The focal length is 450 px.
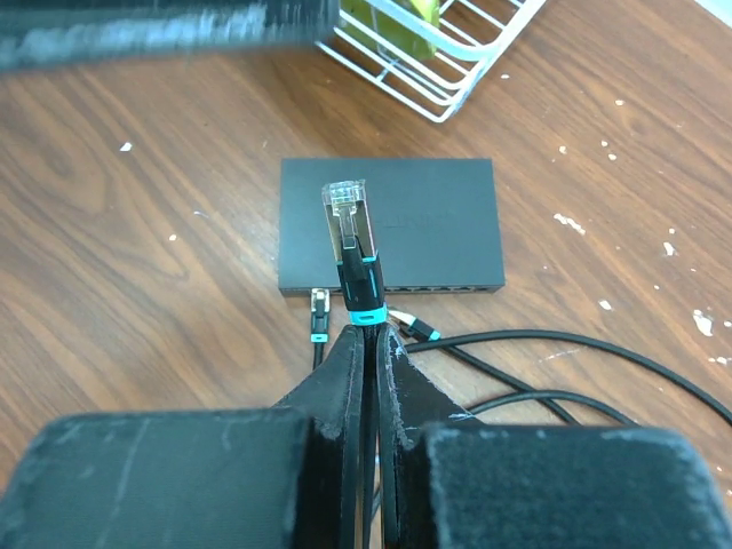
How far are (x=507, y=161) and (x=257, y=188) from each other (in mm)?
203

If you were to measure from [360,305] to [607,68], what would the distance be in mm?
397

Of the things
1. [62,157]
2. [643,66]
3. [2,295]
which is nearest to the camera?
[2,295]

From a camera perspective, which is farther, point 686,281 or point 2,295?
point 686,281

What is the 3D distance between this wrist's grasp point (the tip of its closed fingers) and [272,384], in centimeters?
18.6

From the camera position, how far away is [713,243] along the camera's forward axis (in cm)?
36.2

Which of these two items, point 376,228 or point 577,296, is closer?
point 376,228

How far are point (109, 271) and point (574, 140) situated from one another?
0.384m

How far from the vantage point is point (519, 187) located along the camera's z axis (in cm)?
36.4

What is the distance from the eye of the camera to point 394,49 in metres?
0.308

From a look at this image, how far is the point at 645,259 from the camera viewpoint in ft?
1.163

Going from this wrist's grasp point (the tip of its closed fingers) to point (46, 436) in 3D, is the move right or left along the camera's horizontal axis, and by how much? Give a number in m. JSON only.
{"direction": "left", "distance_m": 0.023}

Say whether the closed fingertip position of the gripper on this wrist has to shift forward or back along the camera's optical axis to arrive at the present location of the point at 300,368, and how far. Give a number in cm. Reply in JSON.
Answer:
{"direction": "forward", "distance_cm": 16.7}

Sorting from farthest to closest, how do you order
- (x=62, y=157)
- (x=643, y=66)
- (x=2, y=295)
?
(x=643, y=66) > (x=62, y=157) > (x=2, y=295)

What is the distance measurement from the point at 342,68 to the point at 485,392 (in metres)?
0.290

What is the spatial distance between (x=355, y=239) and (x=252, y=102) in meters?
0.297

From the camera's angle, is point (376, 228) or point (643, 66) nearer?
point (376, 228)

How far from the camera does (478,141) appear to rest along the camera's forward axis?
0.373 meters

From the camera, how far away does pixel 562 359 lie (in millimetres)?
330

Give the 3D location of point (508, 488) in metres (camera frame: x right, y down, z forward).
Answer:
(0.009, 0.014, 0.030)

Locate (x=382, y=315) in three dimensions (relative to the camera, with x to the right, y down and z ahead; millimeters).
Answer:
(2, 10, 135)

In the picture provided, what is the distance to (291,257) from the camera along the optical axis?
0.312 metres

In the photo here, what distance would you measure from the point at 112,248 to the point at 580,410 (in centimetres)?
36.2

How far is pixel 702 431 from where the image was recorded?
0.322 m

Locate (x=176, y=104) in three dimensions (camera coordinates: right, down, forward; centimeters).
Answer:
(-16.2, -14.5, 36.5)

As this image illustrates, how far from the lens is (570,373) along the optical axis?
0.327m

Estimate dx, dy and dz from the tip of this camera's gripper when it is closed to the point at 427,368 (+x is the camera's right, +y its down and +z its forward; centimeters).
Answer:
(3.9, 4.5, 17.3)
